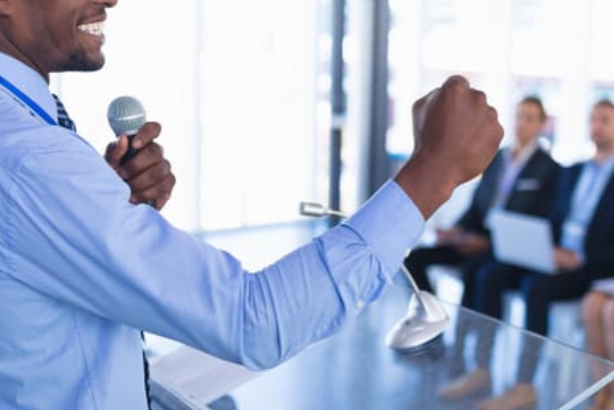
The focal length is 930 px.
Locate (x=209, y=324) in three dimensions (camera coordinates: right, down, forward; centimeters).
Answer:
(-10, 12, 93)

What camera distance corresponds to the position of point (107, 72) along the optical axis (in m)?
8.36

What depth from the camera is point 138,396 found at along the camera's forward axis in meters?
1.15

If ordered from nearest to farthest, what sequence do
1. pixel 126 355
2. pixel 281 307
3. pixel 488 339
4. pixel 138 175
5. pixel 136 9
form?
pixel 281 307 < pixel 126 355 < pixel 138 175 < pixel 488 339 < pixel 136 9

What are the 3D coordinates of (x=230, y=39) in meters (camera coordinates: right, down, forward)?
(-0.73, -1.60, 9.01)

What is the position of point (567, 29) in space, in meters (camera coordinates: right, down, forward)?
(2.84, -1.92, 10.18)

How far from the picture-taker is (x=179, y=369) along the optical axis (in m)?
1.78

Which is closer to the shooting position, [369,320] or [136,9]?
[369,320]

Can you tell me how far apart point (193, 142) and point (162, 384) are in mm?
6791

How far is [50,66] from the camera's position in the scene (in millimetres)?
1143

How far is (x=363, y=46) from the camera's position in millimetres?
8753

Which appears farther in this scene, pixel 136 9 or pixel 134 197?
pixel 136 9

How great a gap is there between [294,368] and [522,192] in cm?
347

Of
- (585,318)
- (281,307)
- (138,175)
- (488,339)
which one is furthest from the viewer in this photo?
(585,318)

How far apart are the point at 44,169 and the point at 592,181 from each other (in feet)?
13.6

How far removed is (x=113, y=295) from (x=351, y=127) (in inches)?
320

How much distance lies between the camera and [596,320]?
4.20m

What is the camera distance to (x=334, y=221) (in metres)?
8.55

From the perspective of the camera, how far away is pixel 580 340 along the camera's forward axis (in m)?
4.95

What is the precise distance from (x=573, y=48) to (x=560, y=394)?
9225 mm

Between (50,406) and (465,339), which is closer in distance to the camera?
(50,406)

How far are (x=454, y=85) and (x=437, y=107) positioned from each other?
3 centimetres

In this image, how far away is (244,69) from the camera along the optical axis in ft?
30.2
